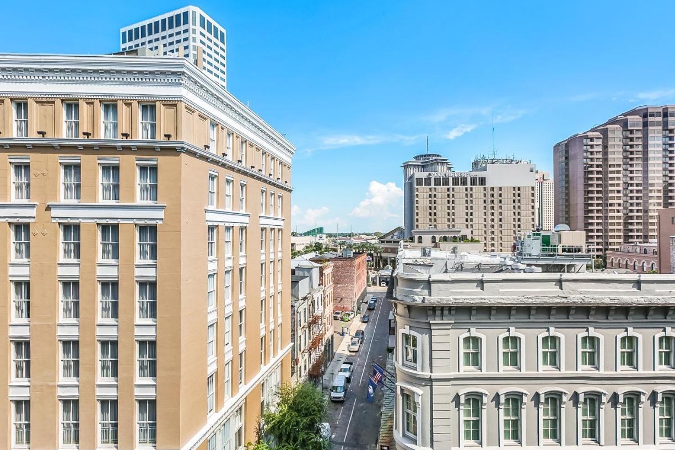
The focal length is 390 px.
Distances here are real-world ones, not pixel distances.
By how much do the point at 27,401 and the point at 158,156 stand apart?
1317 centimetres

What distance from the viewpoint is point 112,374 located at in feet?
61.1

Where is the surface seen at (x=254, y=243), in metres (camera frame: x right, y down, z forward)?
(-6.06, 1.38, 28.31)

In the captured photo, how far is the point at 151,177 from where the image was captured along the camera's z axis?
1889cm

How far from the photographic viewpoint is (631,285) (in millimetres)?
18777

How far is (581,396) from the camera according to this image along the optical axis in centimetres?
1838

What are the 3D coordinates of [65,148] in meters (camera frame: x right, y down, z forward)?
(-12.90, -3.60, 18.32)

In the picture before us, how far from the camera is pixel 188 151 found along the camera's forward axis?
63.3 feet

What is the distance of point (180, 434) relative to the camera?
60.1 ft

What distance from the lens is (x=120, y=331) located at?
1847 centimetres

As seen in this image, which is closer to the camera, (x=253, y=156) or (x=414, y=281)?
(x=414, y=281)

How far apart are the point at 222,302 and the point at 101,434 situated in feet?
27.5

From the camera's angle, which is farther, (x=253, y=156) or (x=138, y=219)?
(x=253, y=156)

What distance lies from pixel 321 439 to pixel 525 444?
13.5m

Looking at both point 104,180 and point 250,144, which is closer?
point 104,180

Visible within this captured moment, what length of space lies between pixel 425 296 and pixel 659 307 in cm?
1104

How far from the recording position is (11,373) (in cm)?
1817

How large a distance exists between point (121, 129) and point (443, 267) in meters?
20.0

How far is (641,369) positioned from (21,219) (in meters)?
30.3

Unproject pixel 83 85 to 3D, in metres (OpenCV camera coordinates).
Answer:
(-12.15, -6.66, 18.50)

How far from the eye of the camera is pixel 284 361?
35.0m
